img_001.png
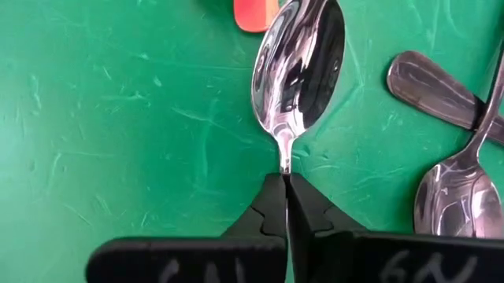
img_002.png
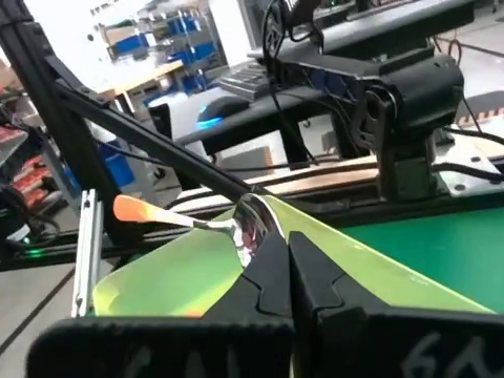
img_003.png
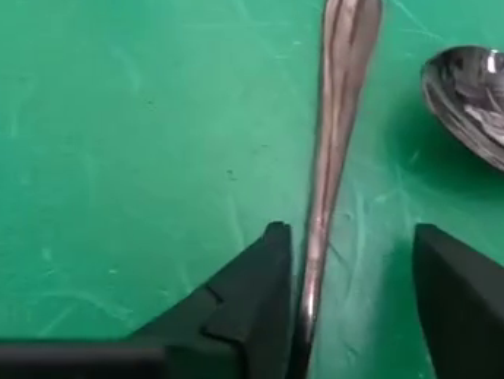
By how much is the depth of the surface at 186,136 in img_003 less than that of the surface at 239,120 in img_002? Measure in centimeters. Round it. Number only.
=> 58
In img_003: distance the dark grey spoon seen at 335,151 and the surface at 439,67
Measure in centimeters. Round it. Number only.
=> 3
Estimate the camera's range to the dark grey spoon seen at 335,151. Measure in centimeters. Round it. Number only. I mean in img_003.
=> 12
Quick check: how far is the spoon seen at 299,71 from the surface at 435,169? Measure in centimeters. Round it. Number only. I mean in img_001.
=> 7
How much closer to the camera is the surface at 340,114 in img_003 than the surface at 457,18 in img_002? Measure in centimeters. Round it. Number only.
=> 62
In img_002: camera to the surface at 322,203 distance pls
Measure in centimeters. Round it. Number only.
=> 42
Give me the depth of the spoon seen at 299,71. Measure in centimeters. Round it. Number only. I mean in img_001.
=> 9
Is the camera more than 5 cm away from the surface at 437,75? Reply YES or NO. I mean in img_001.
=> YES
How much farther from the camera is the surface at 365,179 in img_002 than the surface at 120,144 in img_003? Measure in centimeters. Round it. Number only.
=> 30
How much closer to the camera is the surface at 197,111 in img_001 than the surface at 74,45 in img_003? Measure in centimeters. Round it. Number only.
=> 3
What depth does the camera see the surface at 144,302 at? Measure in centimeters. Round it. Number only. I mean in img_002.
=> 31
